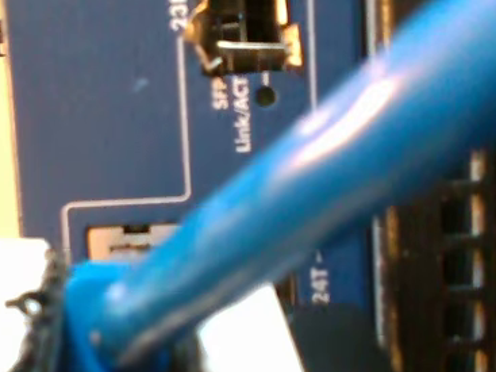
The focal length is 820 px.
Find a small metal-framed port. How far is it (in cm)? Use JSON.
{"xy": [243, 30], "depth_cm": 9.9}
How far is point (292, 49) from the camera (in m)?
0.098
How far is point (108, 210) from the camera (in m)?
0.104
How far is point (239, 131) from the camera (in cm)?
10.1
